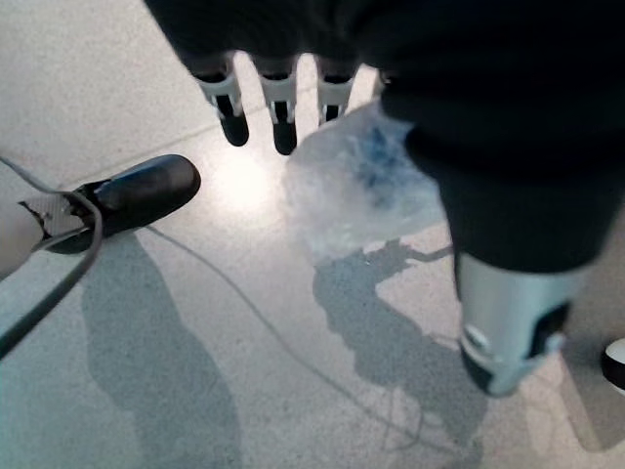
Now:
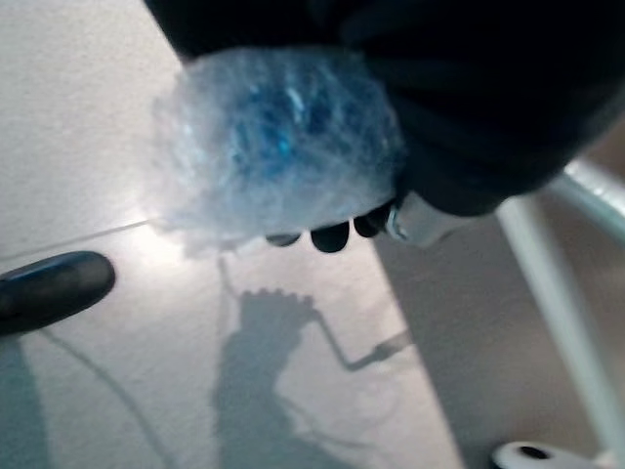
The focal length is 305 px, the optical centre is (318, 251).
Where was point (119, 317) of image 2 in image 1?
[208, 213]
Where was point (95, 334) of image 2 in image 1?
[191, 229]
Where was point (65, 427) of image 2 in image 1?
[180, 305]
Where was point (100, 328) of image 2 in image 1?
[194, 224]
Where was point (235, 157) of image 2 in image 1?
moved
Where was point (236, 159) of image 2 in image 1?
moved
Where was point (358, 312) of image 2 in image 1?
hidden
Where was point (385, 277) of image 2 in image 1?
hidden
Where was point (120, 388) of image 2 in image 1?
[219, 273]
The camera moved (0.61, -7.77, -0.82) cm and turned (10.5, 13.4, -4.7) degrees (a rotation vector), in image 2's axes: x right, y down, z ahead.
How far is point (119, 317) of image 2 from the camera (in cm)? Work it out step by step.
In image 1: (208, 213)
Lens distortion: small
With the camera's turn undone = (208, 213) rotated by (-10.5, -13.4, 4.7) degrees = (121, 255)
Disparity in y = 255 − 317 = -62 px
Pixels from centre = 255 − 251 = 4 px
Depth = (focal length × move down − pixels from centre × move ahead) / disparity = (305 × (-7.77) − 4 × (-0.82)) / (-62) = (-2369.85 − (-3.28)) / (-62) = -2366.57 / (-62) = 38.2 cm
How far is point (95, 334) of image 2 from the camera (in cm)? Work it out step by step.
In image 1: (191, 229)
Lens distortion: small
With the camera's turn undone = (191, 229) rotated by (-10.5, -13.4, 4.7) degrees = (96, 271)
Disparity in y = 271 − 334 = -63 px
Pixels from centre = 271 − 251 = 20 px
Depth = (focal length × move down − pixels from centre × move ahead) / disparity = (305 × (-7.77) − 20 × (-0.82)) / (-63) = (-2369.85 − (-16.4)) / (-63) = -2353.45 / (-63) = 37.4 cm
